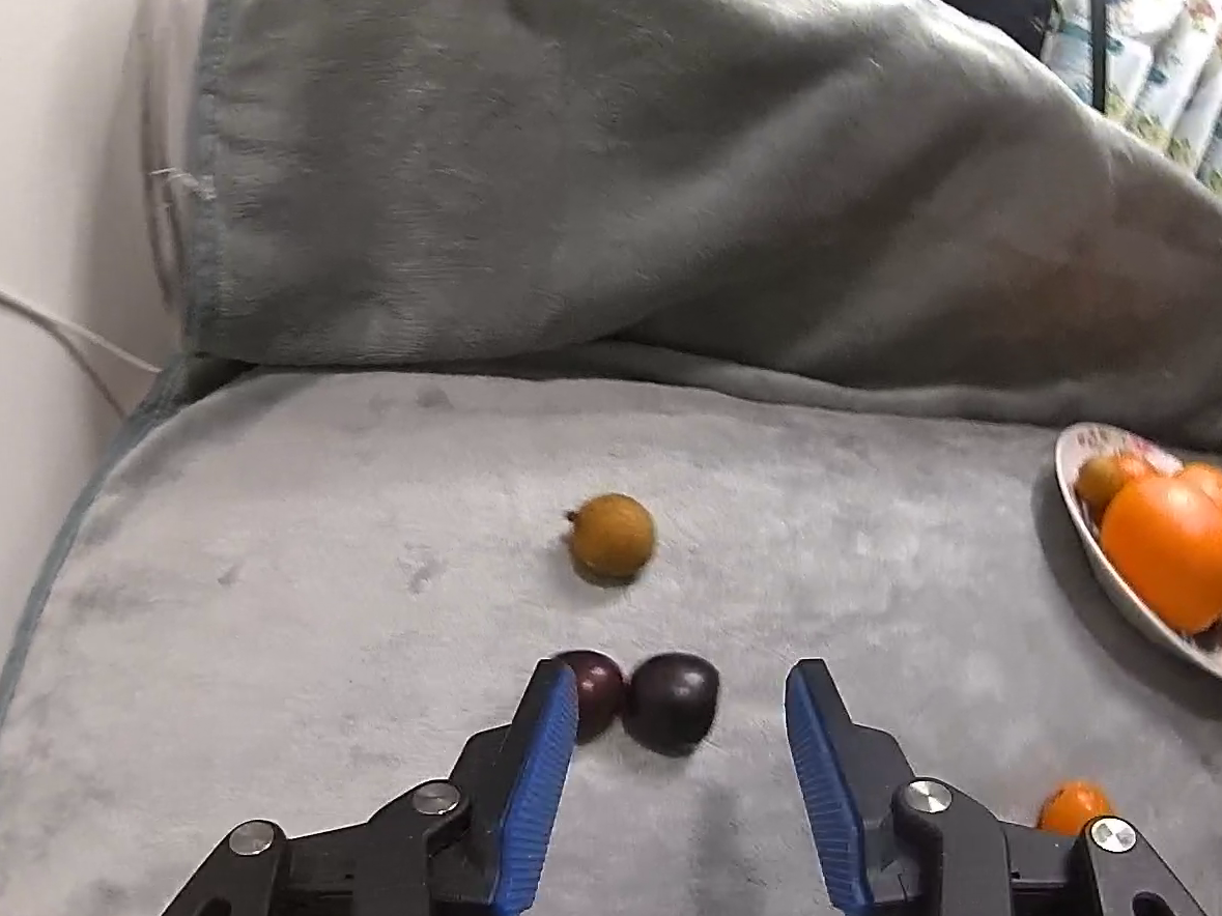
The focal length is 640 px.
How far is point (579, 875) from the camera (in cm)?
13.7
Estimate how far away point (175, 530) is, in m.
0.17
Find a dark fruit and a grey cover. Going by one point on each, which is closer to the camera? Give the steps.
Dark fruit: pixel (674, 691), depth ≈ 16.4 cm
Grey cover: pixel (708, 148), depth ≈ 22.0 cm
Comparison: 16.4 < 22.0
Closer: dark fruit
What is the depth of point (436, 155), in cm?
20.9
